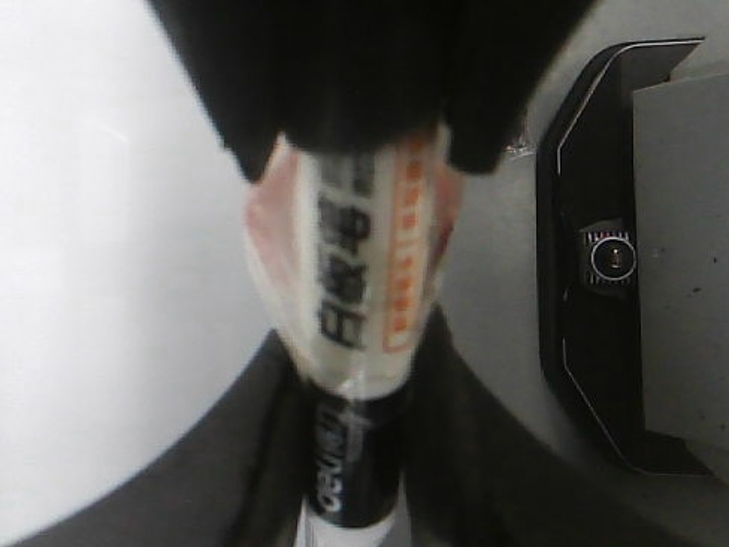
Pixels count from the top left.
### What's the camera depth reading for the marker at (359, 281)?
0.091 m

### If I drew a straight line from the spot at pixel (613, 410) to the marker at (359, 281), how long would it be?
0.867 m

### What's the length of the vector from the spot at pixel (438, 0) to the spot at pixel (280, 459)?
0.059 m

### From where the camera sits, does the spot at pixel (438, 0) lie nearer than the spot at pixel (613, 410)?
yep

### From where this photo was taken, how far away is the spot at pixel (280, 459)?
0.094 m

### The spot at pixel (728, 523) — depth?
0.985 m

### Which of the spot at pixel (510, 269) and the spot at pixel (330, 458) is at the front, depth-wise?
the spot at pixel (330, 458)

